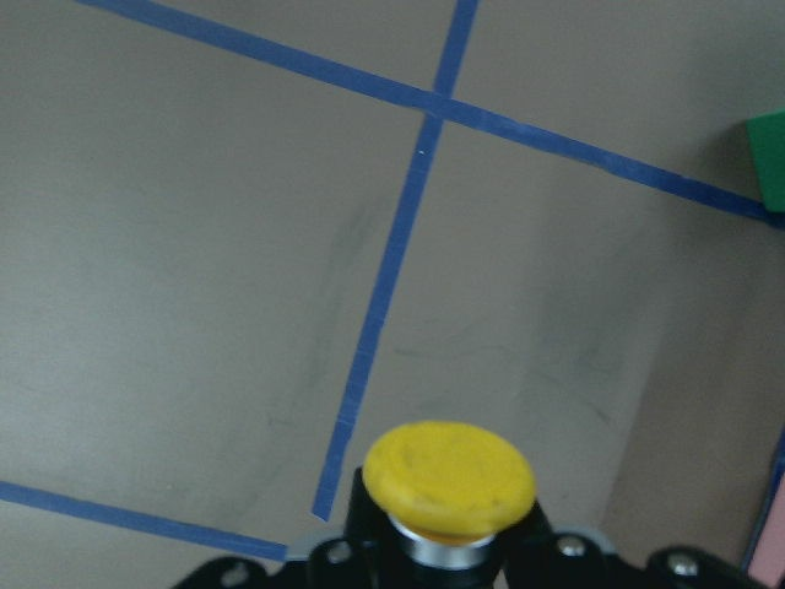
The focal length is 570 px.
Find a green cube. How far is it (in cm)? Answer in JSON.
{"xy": [764, 129], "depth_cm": 27.1}
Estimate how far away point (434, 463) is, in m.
0.125
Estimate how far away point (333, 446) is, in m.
0.289
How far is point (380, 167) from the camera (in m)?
0.269
